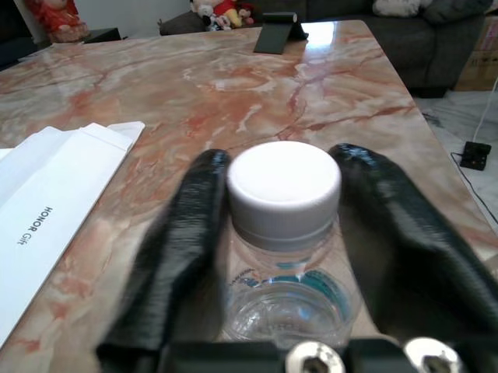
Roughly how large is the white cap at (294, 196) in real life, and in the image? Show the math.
Real size ~ 2.6 cm
Edges: (229, 196), (339, 196)
Size in the image = 339 - 229 = 110 px
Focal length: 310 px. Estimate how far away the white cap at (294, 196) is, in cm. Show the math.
Distance = focal length * real size / size in the image = 310 * 2.6 / 110 = 7.3 cm
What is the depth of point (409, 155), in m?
0.299
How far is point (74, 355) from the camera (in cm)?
19.1
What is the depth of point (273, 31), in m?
0.625
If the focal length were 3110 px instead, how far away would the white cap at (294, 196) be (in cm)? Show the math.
Distance = focal length * real size / size in the image = 3110 * 2.6 / 110 = 73.5 cm
